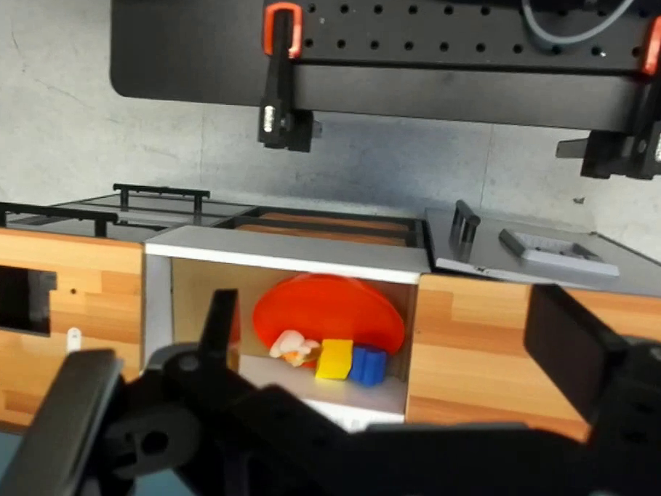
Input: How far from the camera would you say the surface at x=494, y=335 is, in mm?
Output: 579
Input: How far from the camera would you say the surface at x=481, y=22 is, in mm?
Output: 413
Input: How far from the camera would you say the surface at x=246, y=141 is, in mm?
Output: 1183
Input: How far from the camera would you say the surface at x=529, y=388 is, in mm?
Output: 583
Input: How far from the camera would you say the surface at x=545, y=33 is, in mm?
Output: 397
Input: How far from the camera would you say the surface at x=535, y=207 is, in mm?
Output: 1117
